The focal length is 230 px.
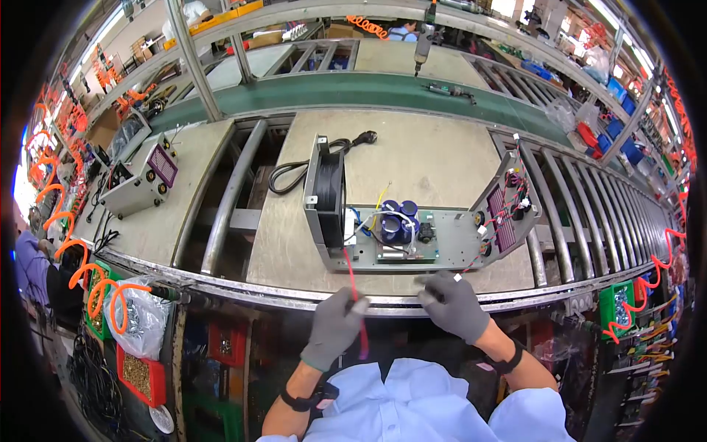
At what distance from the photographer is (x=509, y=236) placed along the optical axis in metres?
0.365

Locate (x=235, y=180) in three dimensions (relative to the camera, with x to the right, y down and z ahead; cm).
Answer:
(-37.6, -13.5, 60.1)

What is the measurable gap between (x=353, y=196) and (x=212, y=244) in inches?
15.68

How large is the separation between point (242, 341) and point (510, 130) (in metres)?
1.360

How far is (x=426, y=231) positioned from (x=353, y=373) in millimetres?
377

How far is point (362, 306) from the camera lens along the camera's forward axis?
362 millimetres

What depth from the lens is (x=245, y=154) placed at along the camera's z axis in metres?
0.651

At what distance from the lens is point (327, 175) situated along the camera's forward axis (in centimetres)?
31.7

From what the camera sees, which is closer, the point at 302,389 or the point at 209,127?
the point at 302,389

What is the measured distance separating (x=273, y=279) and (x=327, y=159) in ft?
0.935

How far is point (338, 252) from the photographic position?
46.5 cm

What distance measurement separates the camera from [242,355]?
2.192 feet

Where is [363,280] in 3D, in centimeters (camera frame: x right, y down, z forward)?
(0.7, 11.3, 45.9)

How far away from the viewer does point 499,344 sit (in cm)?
27.4

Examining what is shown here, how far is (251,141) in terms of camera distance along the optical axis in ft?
2.229

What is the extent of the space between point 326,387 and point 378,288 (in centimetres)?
22.6

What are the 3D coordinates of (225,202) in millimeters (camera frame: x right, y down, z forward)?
(-384, -65, 567)

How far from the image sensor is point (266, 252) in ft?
1.589

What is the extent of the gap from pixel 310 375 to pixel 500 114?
1113mm
